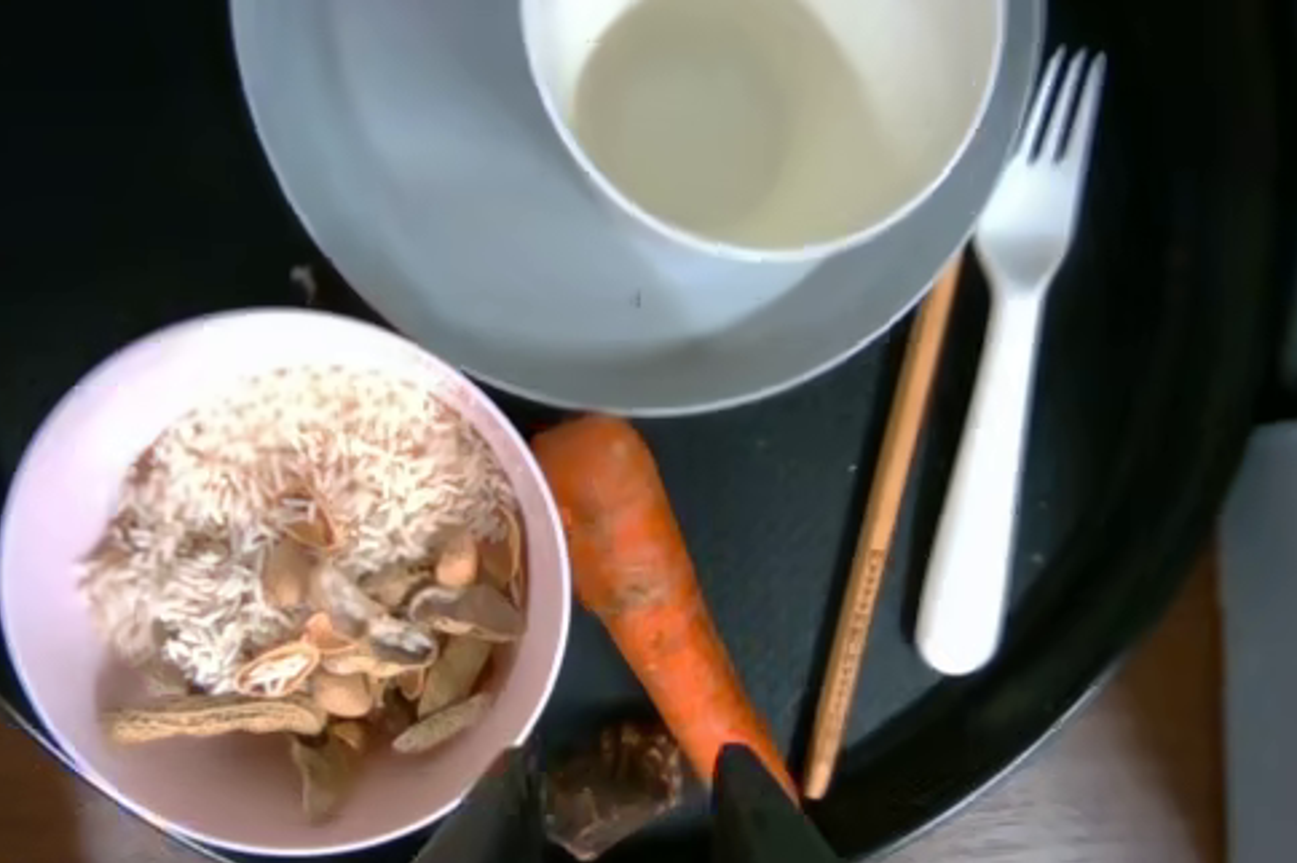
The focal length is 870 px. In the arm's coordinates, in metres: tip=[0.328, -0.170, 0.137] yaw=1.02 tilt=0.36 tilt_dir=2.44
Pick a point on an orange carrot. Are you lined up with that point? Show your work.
Orange carrot: pixel (660, 596)
Where the gripper would land: (602, 574)
Gap right in the picture ≈ 0.014 m
Gap up in the picture ≈ -0.006 m
Picture right, in the arm's axes = (cos(yaw), sin(yaw)) = (cos(1.02), sin(1.02)) = (0.523, 0.852)
Picture up, in the arm's axes = (-sin(yaw), cos(yaw)) = (-0.852, 0.523)
Move = gap right * picture right + gap up * picture up = 0.014 * (0.523, 0.852) + (-0.006) * (-0.852, 0.523) = (0.012, 0.009) m
Target = tip + move = (0.328, -0.170) + (0.012, 0.009) = (0.340, -0.161) m
Length of the move = sqrt(0.012^2 + 0.009^2) = 0.015 m
Lined up (within 0.02 m)? 0.015 < 0.02, so yes
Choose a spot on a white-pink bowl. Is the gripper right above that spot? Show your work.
White-pink bowl: pixel (285, 580)
Where the gripper would land: (602, 574)
Gap right in the picture ≈ -0.074 m
Gap up in the picture ≈ -0.001 m
Picture right, in the arm's axes = (cos(yaw), sin(yaw)) = (cos(1.02), sin(1.02)) = (0.523, 0.852)
Picture up, in the arm's axes = (-sin(yaw), cos(yaw)) = (-0.852, 0.523)
Move = gap right * picture right + gap up * picture up = -0.074 * (0.523, 0.852) + (-0.001) * (-0.852, 0.523) = (-0.038, -0.064) m
Target = tip + move = (0.328, -0.170) + (-0.038, -0.064) = (0.290, -0.234) m
Length of the move = sqrt((-0.038)^2 + (-0.064)^2) = 0.074 m
Lined up (within 0.02 m)? 0.074 >= 0.02, so no
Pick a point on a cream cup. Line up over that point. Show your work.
Cream cup: pixel (754, 121)
Where the gripper would land: (602, 574)
Gap right in the picture ≈ 0.039 m
Gap up in the picture ≈ 0.113 m
Picture right, in the arm's axes = (cos(yaw), sin(yaw)) = (cos(1.02), sin(1.02)) = (0.523, 0.852)
Picture up, in the arm's axes = (-sin(yaw), cos(yaw)) = (-0.852, 0.523)
Move = gap right * picture right + gap up * picture up = 0.039 * (0.523, 0.852) + 0.113 * (-0.852, 0.523) = (-0.076, 0.092) m
Target = tip + move = (0.328, -0.170) + (-0.076, 0.092) = (0.252, -0.078) m
Length of the move = sqrt((-0.076)^2 + 0.092^2) = 0.119 m
Lined up to begin with (within 0.02 m)? 0.119 >= 0.02, so no
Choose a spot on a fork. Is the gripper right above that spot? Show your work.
Fork: pixel (995, 403)
Where the gripper would land: (602, 574)
Gap right in the picture ≈ 0.102 m
Gap up in the picture ≈ 0.042 m
Picture right, in the arm's axes = (cos(yaw), sin(yaw)) = (cos(1.02), sin(1.02)) = (0.523, 0.852)
Picture up, in the arm's axes = (-sin(yaw), cos(yaw)) = (-0.852, 0.523)
Move = gap right * picture right + gap up * picture up = 0.102 * (0.523, 0.852) + 0.042 * (-0.852, 0.523) = (0.018, 0.109) m
Target = tip + move = (0.328, -0.170) + (0.018, 0.109) = (0.346, -0.061) m
Length of the move = sqrt(0.018^2 + 0.109^2) = 0.110 m
Lined up (within 0.02 m)? 0.110 >= 0.02, so no
